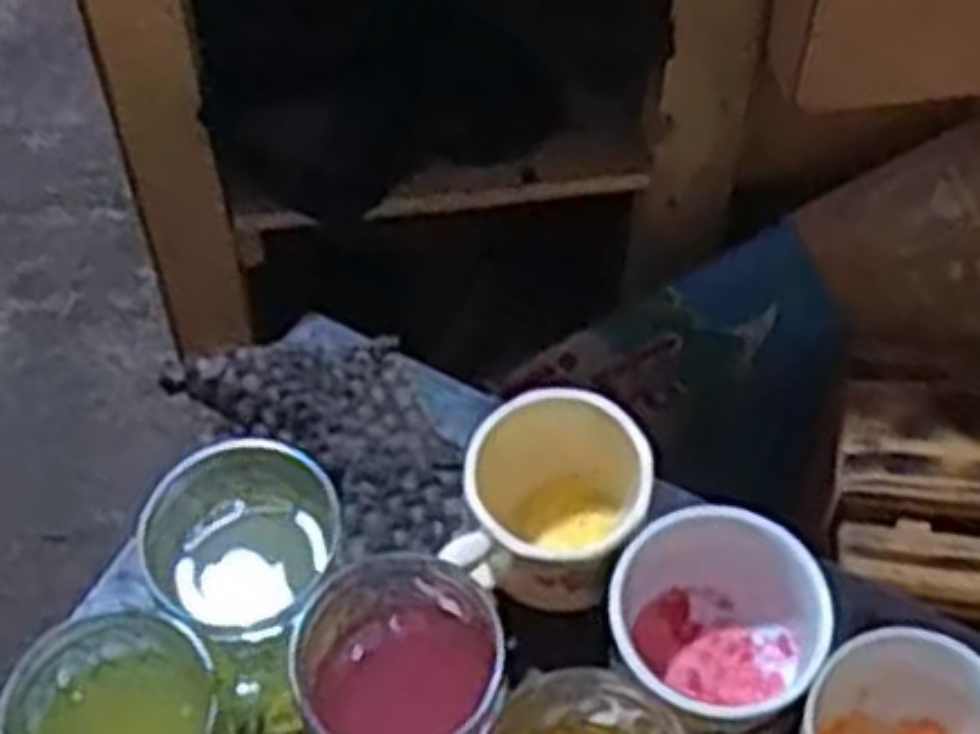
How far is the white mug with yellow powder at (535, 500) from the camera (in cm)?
64.2
